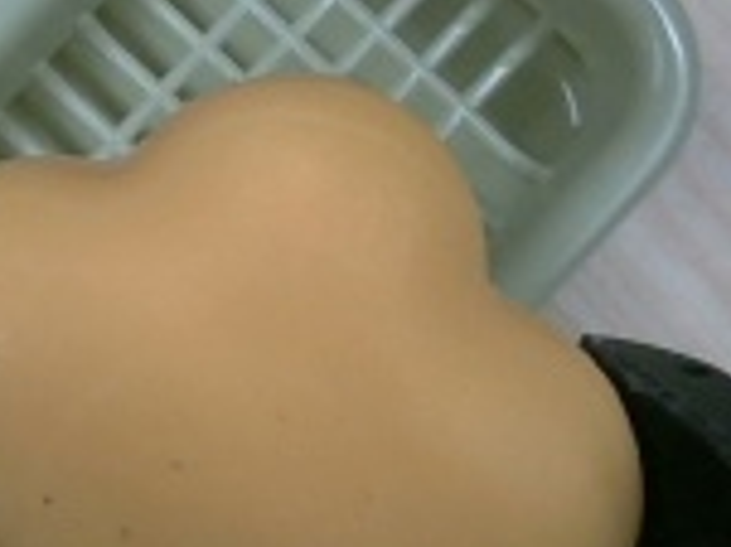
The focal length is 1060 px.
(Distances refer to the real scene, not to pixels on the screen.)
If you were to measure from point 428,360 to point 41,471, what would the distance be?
29mm

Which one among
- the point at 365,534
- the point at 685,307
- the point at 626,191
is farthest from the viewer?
the point at 685,307

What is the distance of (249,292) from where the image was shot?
7.6 cm

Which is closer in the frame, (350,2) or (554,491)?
(554,491)

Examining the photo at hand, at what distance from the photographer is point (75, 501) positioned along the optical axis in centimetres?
7.3

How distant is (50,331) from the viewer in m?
0.07

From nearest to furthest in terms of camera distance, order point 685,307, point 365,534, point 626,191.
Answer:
point 365,534 → point 626,191 → point 685,307

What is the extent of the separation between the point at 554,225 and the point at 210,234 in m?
0.09

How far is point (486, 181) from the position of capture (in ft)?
0.57

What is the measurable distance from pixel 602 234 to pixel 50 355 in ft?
0.33

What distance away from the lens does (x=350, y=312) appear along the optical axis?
0.08 m

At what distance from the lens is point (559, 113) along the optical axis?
17.0 cm

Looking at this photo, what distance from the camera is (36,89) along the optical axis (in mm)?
160

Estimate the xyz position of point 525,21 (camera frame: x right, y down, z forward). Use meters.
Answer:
(0.023, -0.038, 0.169)

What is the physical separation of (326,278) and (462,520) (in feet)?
0.07

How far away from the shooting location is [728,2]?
19.1cm

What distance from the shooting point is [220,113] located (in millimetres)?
82

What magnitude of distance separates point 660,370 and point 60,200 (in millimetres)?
54

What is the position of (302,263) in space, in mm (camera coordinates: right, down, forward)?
(-5, -1, 77)

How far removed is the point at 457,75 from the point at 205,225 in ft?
0.34

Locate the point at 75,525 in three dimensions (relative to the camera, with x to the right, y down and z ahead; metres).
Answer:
(-0.021, 0.018, 0.074)

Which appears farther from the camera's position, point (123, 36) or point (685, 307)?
point (685, 307)

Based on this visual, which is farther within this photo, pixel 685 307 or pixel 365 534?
pixel 685 307
